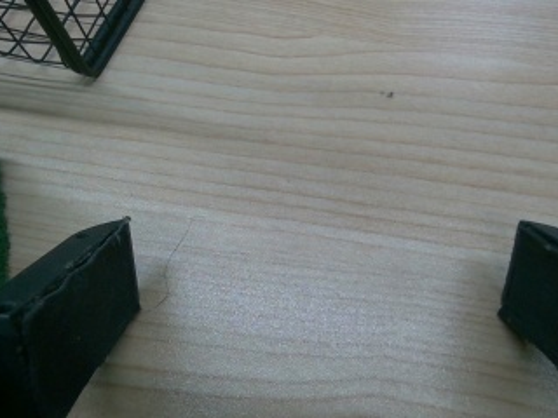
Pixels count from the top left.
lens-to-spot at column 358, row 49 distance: 13.7 cm.
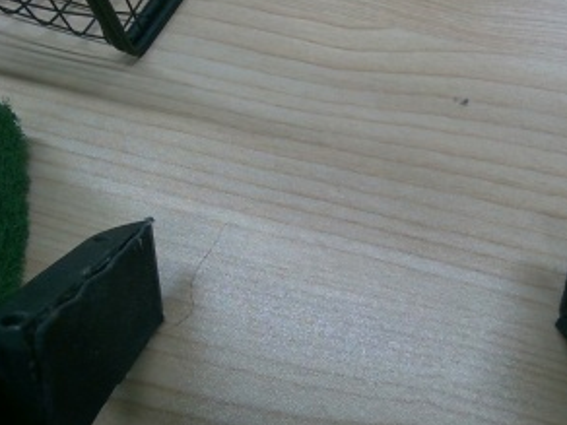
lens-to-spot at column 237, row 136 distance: 12.0 cm.
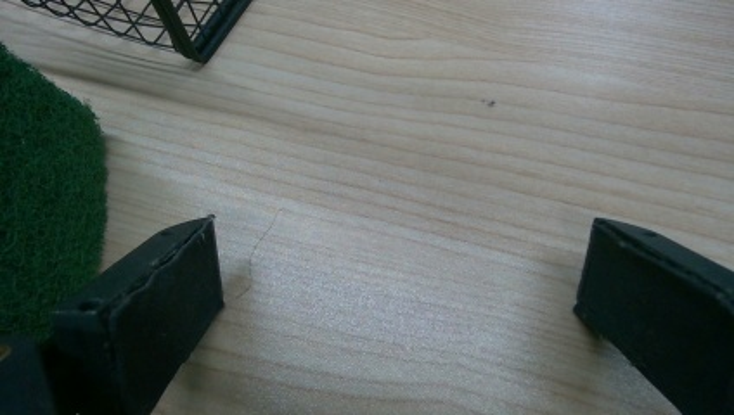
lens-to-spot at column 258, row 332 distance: 9.4 cm.
